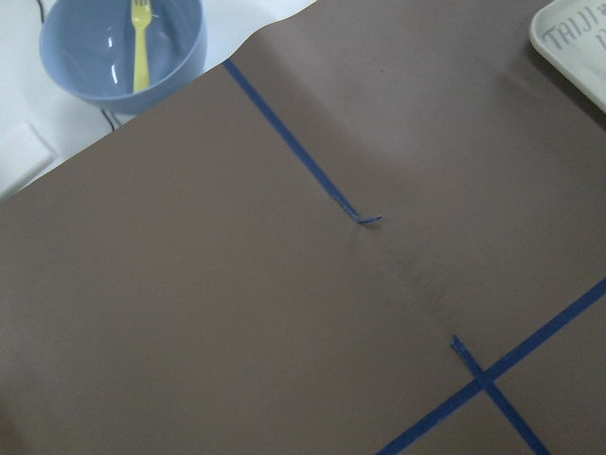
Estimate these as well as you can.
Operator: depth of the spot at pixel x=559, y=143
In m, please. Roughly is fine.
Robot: The distance between the lens and the spot at pixel x=559, y=143 is 0.41 m.
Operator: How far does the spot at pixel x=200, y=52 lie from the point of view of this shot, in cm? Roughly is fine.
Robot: The distance from the camera to the spot at pixel x=200, y=52 is 49 cm.
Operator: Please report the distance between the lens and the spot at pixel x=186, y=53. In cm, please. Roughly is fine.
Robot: Measured from the camera, the spot at pixel x=186, y=53 is 54 cm away.
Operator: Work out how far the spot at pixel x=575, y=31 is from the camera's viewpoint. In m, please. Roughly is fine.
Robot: Along the camera's viewing axis, the spot at pixel x=575, y=31 is 0.44 m out.
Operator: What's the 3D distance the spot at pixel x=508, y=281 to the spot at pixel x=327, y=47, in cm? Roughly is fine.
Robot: A straight line from the spot at pixel x=508, y=281 to the spot at pixel x=327, y=47 would be 29 cm long.
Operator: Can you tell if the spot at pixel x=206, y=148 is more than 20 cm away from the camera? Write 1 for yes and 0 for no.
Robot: 1
